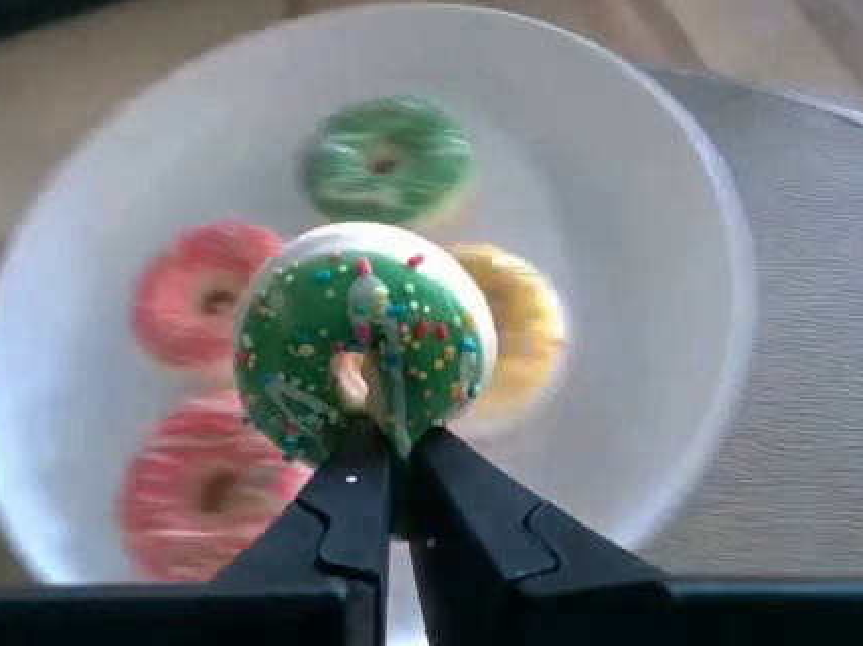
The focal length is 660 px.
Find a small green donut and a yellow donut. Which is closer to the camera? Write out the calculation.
Small green donut: at (391, 160), depth ≈ 18.5 cm
Yellow donut: at (525, 302), depth ≈ 15.4 cm
Comparison: 15.4 < 18.5
Answer: yellow donut
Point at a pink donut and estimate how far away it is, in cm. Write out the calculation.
Pixel: (197, 276)
Edge pixels: (168, 363), (227, 221)
Span in the image = sqrt((227 - 168)^2 + (363 - 221)^2) = 154 px
Real span ≈ 4.3 cm
Distance = focal length * real span / span in the image = 660 * 4.3 / 154 = 18.4 cm
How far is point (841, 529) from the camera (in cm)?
13.1
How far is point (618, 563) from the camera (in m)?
0.061
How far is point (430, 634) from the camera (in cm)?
8.7
